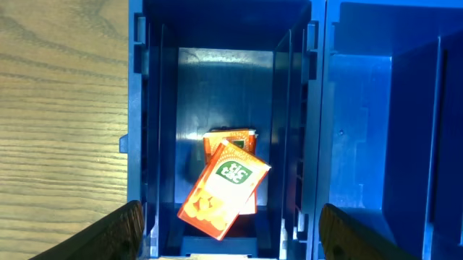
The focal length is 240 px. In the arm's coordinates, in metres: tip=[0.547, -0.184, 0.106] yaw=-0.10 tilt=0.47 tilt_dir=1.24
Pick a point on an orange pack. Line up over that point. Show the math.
Orange pack: pixel (225, 189)
Going straight down, the gripper lands at: (222, 183)
Offset right in the picture ≈ 0.001 m
Offset up in the picture ≈ -0.005 m
Picture right, in the arm's axes = (cos(yaw), sin(yaw)) = (cos(-0.10), sin(-0.10)) = (0.995, -0.100)
Picture up, in the arm's axes = (-sin(yaw), cos(yaw)) = (0.100, 0.995)
Move = offset right × picture right + offset up × picture up = 0.001 × (0.995, -0.100) + (-0.005) × (0.100, 0.995) = (0.000, -0.005) m
New position = tip + move = (0.547, -0.184) + (0.000, -0.005) = (0.547, -0.189) m
Length of the move = √(0.000² + (-0.005)²) = 0.005 m
Lined up before moving (within 0.02 m)? 0.005 < 0.02, so yes
